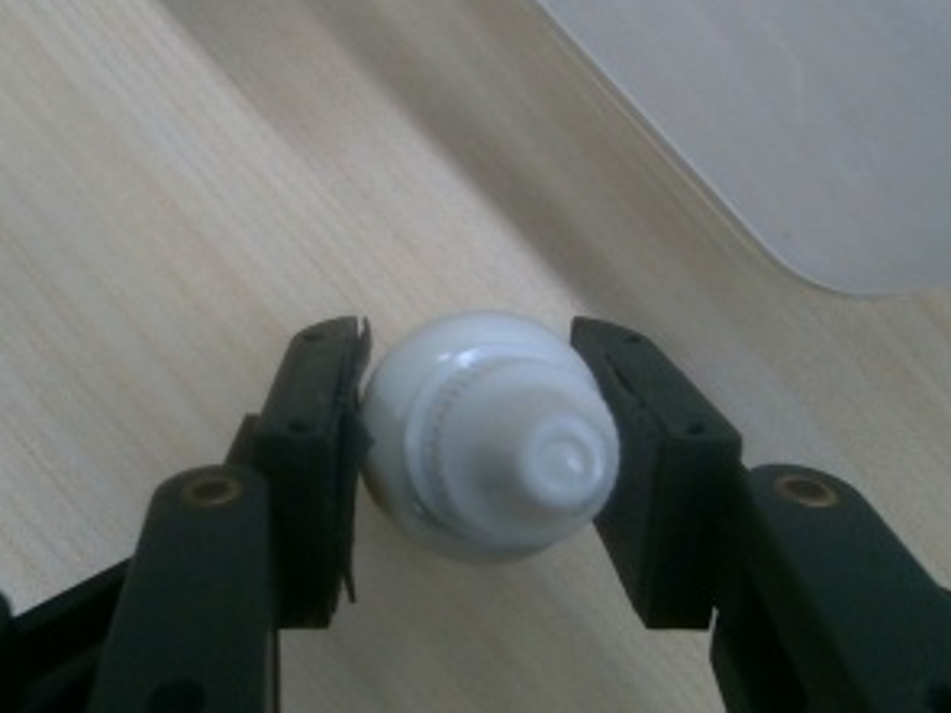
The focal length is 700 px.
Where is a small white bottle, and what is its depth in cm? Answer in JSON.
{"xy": [491, 462], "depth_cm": 7.0}
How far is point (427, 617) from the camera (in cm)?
13.0
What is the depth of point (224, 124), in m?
0.135
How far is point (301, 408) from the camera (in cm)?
7.8
